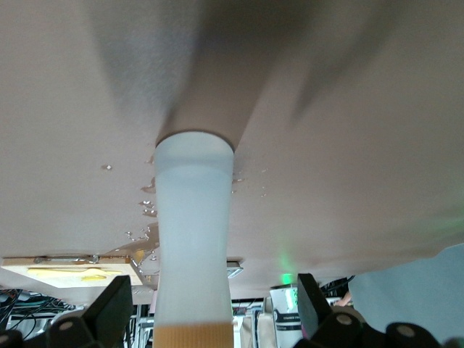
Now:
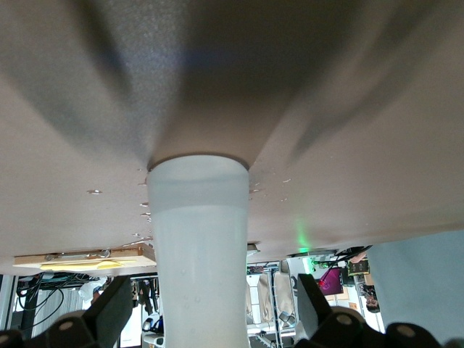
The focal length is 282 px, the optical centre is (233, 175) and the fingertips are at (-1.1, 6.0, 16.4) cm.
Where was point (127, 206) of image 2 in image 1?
[129, 191]
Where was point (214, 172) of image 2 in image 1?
[208, 150]
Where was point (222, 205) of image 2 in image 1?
[215, 170]
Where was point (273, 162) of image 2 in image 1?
[254, 145]
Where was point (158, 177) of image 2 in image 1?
[164, 148]
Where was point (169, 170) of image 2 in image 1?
[173, 145]
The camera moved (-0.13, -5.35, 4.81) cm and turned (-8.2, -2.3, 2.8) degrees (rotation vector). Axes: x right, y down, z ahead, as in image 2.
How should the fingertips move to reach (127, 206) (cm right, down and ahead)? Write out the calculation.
Match in image 1: (129, 191)
Lens distortion: small
Corrected for the turn = (129, 191) rotated by (8.2, 2.3, -2.8) degrees = (142, 155)
Parallax in y = 155 − 206 = -51 px
Pixels from centre = 155 − 175 = -20 px
Depth = (focal length × move down − pixels from centre × move ahead) ÷ parallax = (282 × (-5.35) − (-20) × 4.81) ÷ (-51) = (-1508.7 − (-96.2)) ÷ (-51) = -1412.5 ÷ (-51) = 27.7 cm
Right of the camera = (x − centre x) × depth ÷ focal length = (127 − 233) × 27.7 ÷ 282 = -10.4 cm
Down from the camera = (y − centre y) × depth ÷ focal length = (206 − 175) × 27.7 ÷ 282 = 3.0 cm
From the fingertips = (right, down, depth) − fingertips = (-10.4, 3.0, 27.7) − (-1.1, 6.0, 16.4) = (-9.3, -3.0, 11.3) cm
Between the fingers? no
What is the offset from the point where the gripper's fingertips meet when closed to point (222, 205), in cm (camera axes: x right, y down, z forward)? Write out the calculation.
Match in image 1: (215, 170)
Lens distortion: small
Corrected for the turn = (215, 170) rotated by (8.2, 2.3, -2.8) degrees = (225, 130)
Parallax in y = 130 − 205 = -75 px
Pixels from centre = 130 − 175 = -45 px
Depth = (focal length × move down − pixels from centre × move ahead) ÷ parallax = (282 × (-5.35) − (-45) × 4.81) ÷ (-75) = (-1508.7 − (-216.45)) ÷ (-75) = -1292.25 ÷ (-75) = 17.2 cm
Right of the camera = (x − centre x) × depth ÷ focal length = (222 − 233) × 17.2 ÷ 282 = -0.7 cm
Down from the camera = (y − centre y) × depth ÷ focal length = (205 − 175) × 17.2 ÷ 282 = 1.8 cm
From the fingertips = (right, down, depth) − fingertips = (-0.7, 1.8, 17.2) − (-1.1, 6.0, 16.4) = (0.4, -4.2, 0.8) cm
Between the fingers? no
